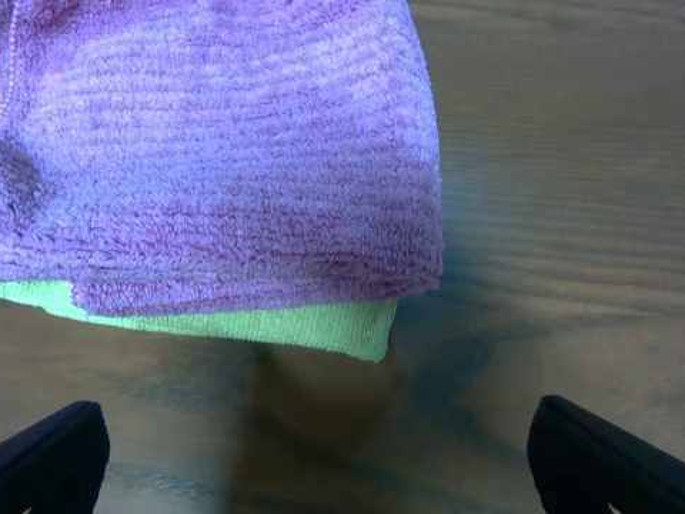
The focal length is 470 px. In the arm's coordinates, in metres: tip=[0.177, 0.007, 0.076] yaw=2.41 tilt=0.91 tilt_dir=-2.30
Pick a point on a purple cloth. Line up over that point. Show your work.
Purple cloth: pixel (199, 172)
Spot straight below the gripper: (304, 451)
Error right in the image ≈ -0.035 m
Error up in the image ≈ 0.080 m
Image right, in the arm's axes = (cos(yaw), sin(yaw)) = (cos(2.41), sin(2.41)) = (-0.744, 0.668)
Image up, in the arm's axes = (-sin(yaw), cos(yaw)) = (-0.668, -0.744)
Move = error right × image right + error up × image up = -0.035 × (-0.744, 0.668) + 0.080 × (-0.668, -0.744) = (-0.027, -0.083) m
New position = tip + move = (0.177, 0.007) + (-0.027, -0.083) = (0.150, -0.076) m
Length of the move = √((-0.027)² + (-0.083)²) = 0.087 m
Lined up already (within 0.02 m)? 0.087 ≥ 0.02, so no
